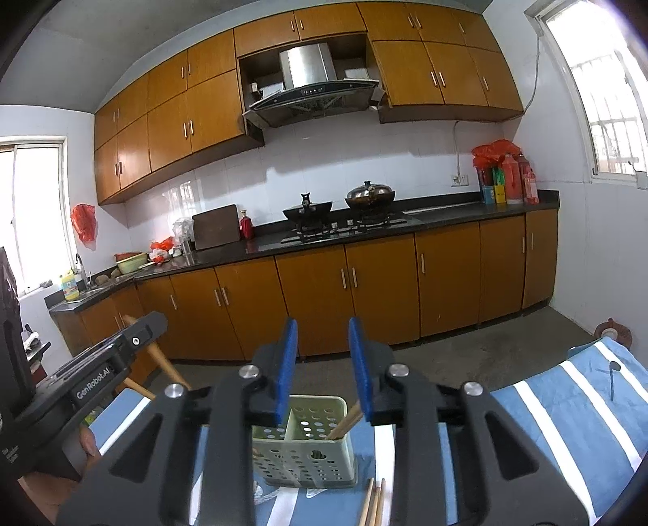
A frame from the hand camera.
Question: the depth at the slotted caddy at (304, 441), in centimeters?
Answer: 18.9 cm or so.

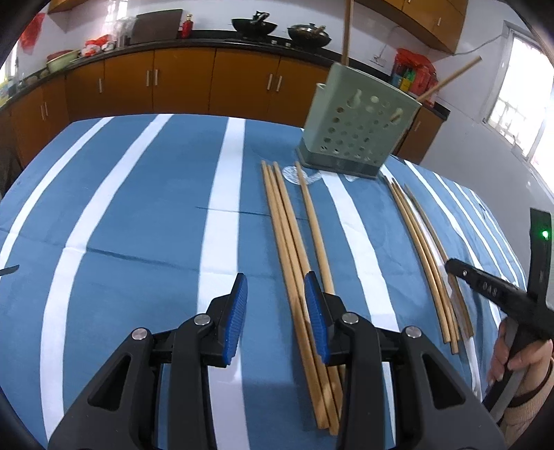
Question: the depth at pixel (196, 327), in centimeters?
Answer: 7.2 cm or so.

